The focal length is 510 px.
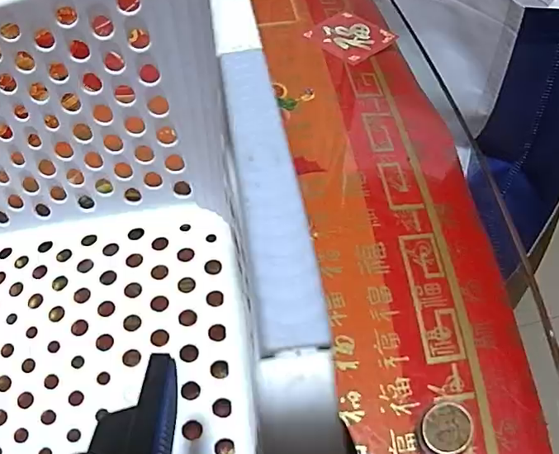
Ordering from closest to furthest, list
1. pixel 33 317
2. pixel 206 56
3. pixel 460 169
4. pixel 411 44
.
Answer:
pixel 206 56 < pixel 33 317 < pixel 460 169 < pixel 411 44

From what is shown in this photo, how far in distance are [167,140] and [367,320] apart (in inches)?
4.46

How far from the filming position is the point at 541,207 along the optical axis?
0.521m

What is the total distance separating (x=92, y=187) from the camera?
8.74 inches

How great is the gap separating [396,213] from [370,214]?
0.043 ft

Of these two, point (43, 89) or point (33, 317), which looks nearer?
point (43, 89)

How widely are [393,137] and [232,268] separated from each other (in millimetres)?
123

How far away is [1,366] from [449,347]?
7.54 inches

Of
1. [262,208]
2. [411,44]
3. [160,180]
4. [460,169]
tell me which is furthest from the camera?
[411,44]

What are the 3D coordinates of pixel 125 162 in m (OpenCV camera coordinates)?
(-0.066, -0.029, 0.213)

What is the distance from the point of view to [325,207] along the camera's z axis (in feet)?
0.809

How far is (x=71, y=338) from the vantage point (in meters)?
0.196

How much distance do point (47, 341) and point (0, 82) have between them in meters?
0.110

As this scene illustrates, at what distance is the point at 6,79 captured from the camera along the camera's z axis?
17.6 centimetres

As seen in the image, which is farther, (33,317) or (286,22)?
(286,22)

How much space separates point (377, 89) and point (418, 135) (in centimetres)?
4.6

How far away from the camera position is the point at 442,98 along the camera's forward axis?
296mm

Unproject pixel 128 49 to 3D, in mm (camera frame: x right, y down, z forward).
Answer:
(-54, -65, 172)

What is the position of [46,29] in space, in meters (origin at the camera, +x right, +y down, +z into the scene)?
(-0.083, -0.073, 0.162)

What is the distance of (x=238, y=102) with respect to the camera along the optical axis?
0.327 ft

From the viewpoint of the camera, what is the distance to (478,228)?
0.781 feet

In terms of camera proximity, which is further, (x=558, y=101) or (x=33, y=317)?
(x=558, y=101)

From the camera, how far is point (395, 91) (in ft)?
0.988
